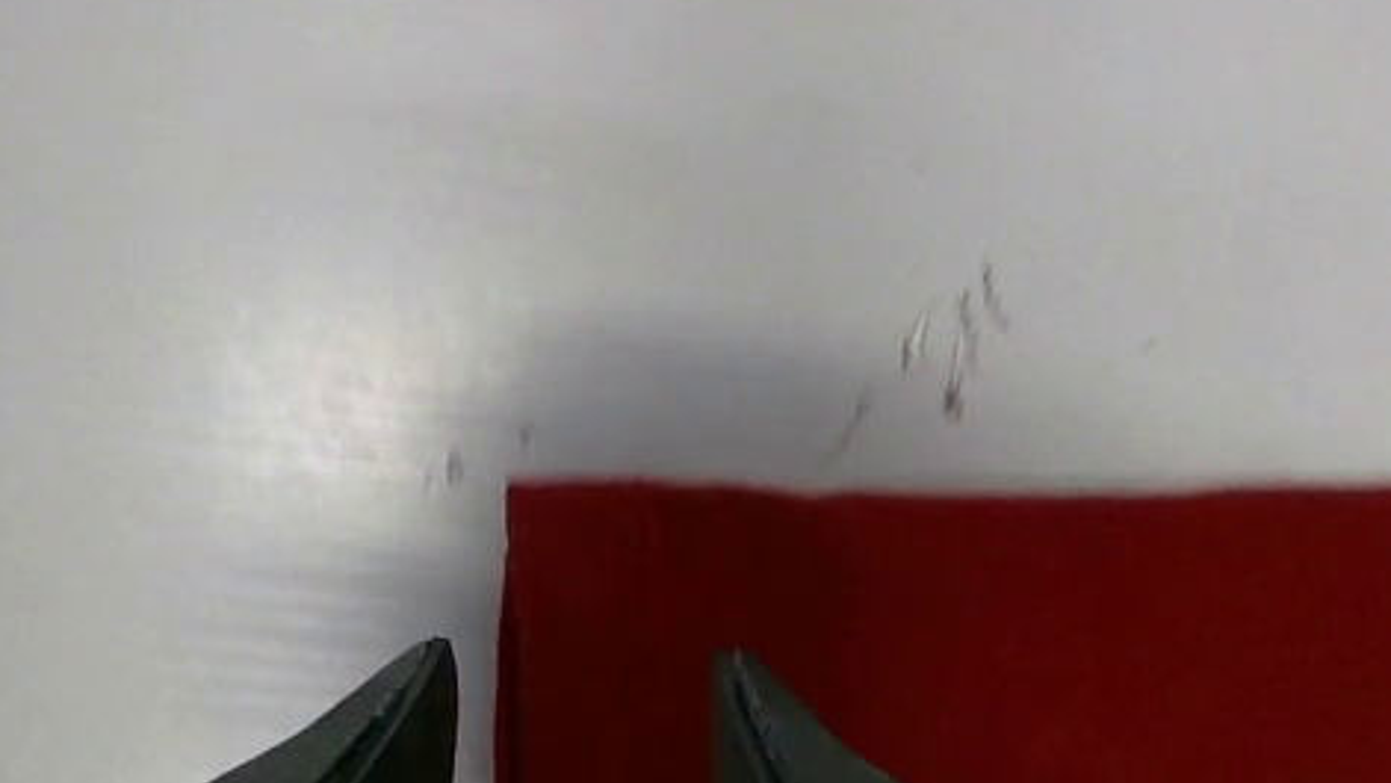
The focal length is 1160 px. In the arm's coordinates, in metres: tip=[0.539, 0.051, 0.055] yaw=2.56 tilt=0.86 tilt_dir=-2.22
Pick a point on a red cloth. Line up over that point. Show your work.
Red cloth: at (1224, 684)
Going straight down, the gripper lands at: (572, 636)
Gap right in the picture ≈ 0.109 m
Gap up in the picture ≈ -0.009 m
Picture right, in the arm's axes = (cos(yaw), sin(yaw)) = (cos(2.56), sin(2.56)) = (-0.836, 0.549)
Picture up, in the arm's axes = (-sin(yaw), cos(yaw)) = (-0.549, -0.836)
Move = gap right × picture right + gap up × picture up = 0.109 × (-0.836, 0.549) + (-0.009) × (-0.549, -0.836) = (-0.086, 0.067) m
New position = tip + move = (0.539, 0.051) + (-0.086, 0.067) = (0.453, 0.118) m
Length of the move = √((-0.086)² + 0.067²) = 0.109 m
Lined up to begin with (within 0.02 m)? 0.109 ≥ 0.02, so no
